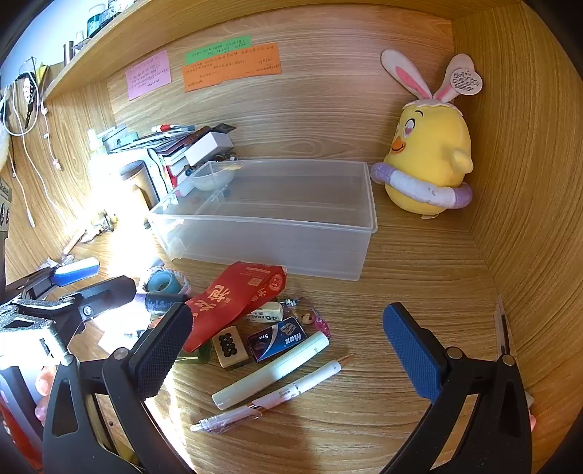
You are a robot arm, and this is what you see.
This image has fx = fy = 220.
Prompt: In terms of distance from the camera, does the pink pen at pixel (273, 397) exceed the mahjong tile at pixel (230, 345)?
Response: Nope

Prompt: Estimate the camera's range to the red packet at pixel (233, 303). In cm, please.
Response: About 17.5 cm

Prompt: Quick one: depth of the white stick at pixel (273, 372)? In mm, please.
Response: About 157 mm

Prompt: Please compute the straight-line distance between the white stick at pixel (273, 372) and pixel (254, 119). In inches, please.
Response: About 16.4 in

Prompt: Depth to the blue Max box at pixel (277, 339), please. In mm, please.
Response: About 184 mm

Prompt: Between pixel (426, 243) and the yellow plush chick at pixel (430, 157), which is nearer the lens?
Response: The yellow plush chick at pixel (430, 157)

